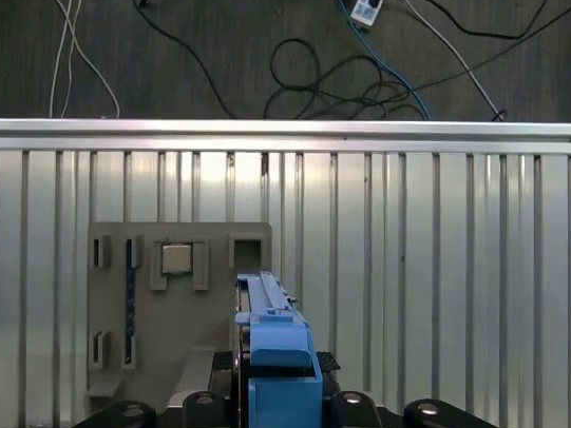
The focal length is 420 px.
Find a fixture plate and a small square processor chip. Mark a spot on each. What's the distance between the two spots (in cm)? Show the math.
Fixture plate: at (120, 375), depth ≈ 47.3 cm
Small square processor chip: at (179, 258), depth ≈ 46.7 cm
Gap in the image plane ≈ 15.1 cm
Depth gap = 47.3 − 46.7 = 0.6 cm
Total distance = √(gap in the image plane² + depth gap²) = √(15.1² + 0.6²) = 15.1 cm
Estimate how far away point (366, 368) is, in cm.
48.2
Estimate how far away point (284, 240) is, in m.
0.485
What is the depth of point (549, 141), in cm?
48.7
